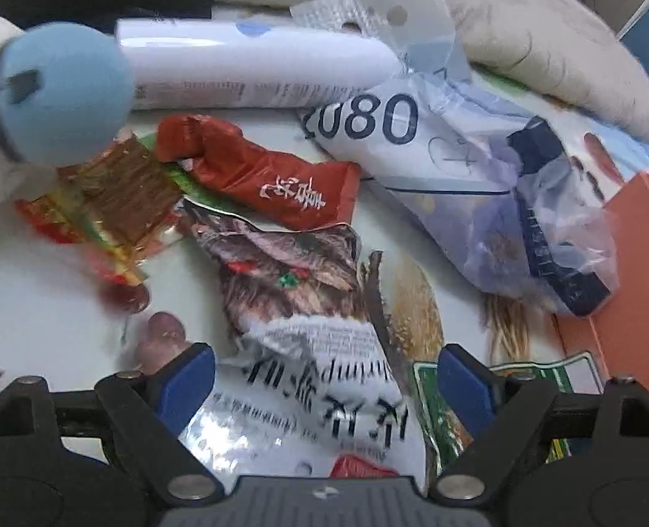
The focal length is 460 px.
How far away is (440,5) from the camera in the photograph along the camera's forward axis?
0.334m

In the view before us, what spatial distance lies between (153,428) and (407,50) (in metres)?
0.365

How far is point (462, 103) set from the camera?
0.846ft

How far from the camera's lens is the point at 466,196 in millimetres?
249

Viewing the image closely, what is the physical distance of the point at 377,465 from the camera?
185mm

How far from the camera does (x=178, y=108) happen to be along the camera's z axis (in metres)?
0.271

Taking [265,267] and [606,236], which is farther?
[606,236]

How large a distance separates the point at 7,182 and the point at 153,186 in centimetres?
8.2

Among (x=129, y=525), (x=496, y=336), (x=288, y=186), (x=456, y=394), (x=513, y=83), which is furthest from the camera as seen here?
(x=513, y=83)

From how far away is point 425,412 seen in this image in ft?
0.741

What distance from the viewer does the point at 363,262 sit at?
0.269 m

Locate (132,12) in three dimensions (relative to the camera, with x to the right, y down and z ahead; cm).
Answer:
(-14.8, -19.1, 28.8)

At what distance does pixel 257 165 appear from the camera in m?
0.251

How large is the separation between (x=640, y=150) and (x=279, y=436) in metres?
0.704

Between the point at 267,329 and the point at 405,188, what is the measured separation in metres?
0.131

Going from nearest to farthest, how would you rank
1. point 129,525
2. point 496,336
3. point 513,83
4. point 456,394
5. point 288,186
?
point 129,525
point 456,394
point 288,186
point 496,336
point 513,83

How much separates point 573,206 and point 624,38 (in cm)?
168.6

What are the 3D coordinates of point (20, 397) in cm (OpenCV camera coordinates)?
(-6.5, 2.9, 7.9)

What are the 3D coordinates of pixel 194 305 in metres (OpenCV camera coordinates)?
(-0.064, 0.021, 0.217)

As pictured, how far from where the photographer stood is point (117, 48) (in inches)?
6.12

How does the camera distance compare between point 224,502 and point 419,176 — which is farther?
point 419,176

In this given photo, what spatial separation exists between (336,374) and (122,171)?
0.154m
